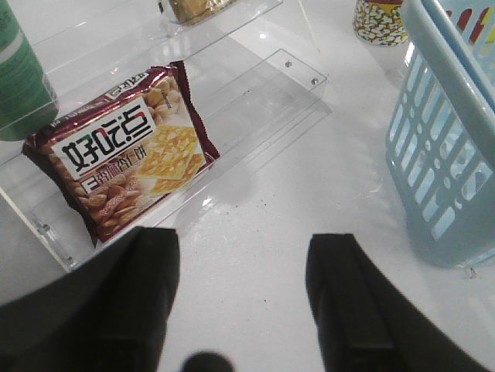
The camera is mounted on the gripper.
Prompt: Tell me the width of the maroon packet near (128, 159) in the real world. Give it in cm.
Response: It measures about 13.6 centimetres.

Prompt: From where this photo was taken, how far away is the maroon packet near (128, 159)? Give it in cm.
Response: Its depth is about 32.7 centimetres.

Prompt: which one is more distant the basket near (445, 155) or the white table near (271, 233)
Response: The white table.

